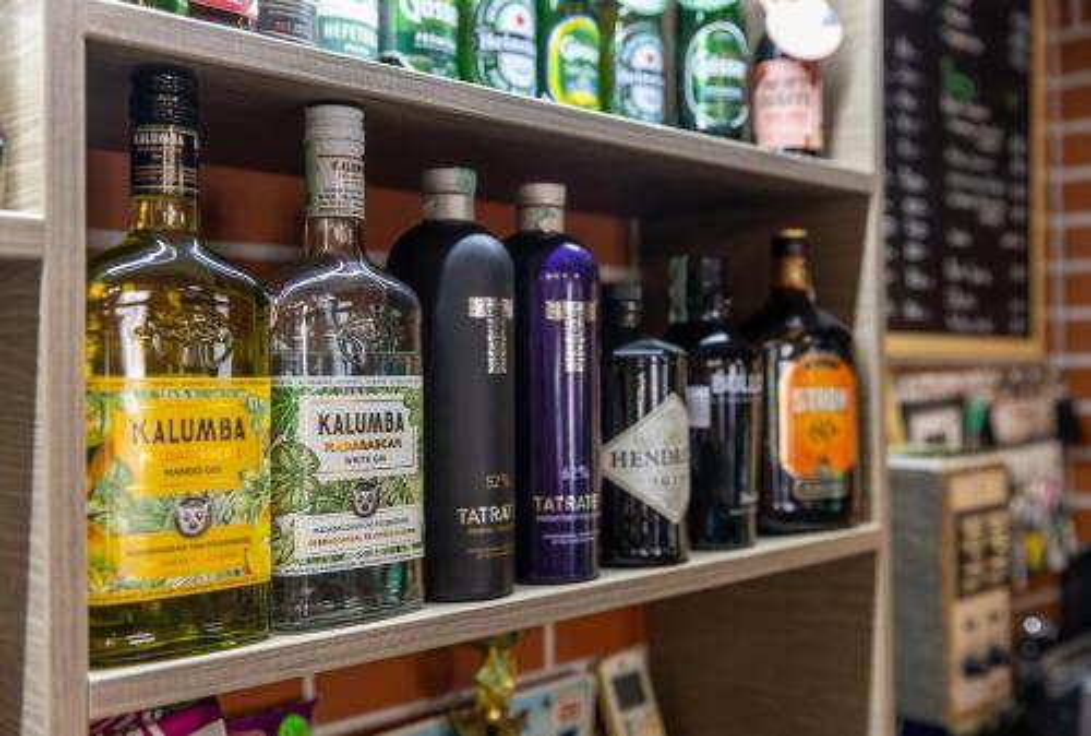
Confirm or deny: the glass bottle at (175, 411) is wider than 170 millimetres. No
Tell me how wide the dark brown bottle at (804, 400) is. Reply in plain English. In reality, the dark brown bottle at (804, 400) is 72 millimetres wide.
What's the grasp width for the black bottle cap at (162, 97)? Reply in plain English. The breadth of the black bottle cap at (162, 97) is about 33 millimetres.
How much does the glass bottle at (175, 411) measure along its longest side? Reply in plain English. At full length, the glass bottle at (175, 411) measures close to 314 millimetres.
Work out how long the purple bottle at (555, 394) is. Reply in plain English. At its longest, the purple bottle at (555, 394) measures roughly 259 millimetres.
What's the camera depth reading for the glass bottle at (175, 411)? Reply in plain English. The glass bottle at (175, 411) appears at a camera distance of 932 millimetres.
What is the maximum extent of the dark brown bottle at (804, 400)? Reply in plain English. The physical length of the dark brown bottle at (804, 400) comes to roughly 230 millimetres.
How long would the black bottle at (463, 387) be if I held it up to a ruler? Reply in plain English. Measured end to end, the black bottle at (463, 387) is approximately 264 millimetres.
